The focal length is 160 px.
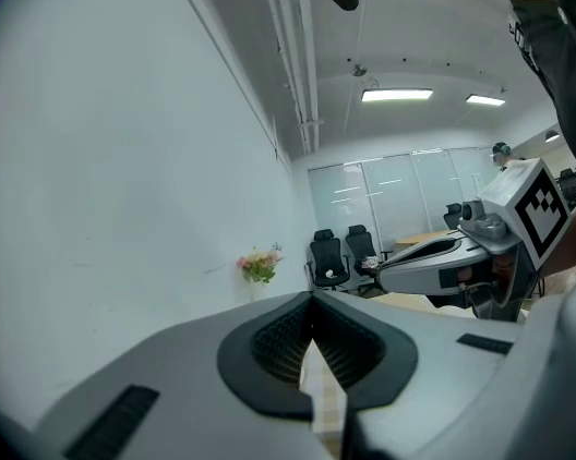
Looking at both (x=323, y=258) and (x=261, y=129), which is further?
(x=323, y=258)

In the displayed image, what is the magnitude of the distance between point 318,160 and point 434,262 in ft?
10.422

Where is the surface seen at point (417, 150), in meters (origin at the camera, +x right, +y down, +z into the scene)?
(2.614, -1.582, 2.505)

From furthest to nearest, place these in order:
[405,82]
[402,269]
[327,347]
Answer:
[405,82]
[402,269]
[327,347]

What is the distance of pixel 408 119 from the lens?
99.31 inches

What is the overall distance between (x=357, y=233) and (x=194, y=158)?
268.4 cm

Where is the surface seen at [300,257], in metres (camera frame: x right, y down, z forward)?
(0.165, 0.377, 2.199)

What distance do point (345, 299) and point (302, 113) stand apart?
2.389 m

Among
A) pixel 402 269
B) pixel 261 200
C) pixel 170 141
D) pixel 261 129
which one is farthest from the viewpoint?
pixel 261 129

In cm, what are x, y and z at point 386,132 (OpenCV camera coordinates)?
(200.0, -199.1, 264.8)

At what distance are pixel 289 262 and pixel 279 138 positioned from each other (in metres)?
1.767

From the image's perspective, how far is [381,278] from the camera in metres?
0.156

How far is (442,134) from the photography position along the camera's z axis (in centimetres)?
233.4

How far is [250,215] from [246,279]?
1.109 ft

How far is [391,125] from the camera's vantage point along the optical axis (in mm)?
2622

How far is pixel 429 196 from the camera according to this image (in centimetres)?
246.9

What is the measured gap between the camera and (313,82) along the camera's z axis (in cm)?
137.8

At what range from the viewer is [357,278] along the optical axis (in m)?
2.623

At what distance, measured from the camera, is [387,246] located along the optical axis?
8.797 feet

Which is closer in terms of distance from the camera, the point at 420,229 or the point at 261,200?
the point at 261,200

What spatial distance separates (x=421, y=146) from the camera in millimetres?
2474

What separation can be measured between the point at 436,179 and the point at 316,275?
9.971 feet

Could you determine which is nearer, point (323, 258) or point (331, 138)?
point (323, 258)
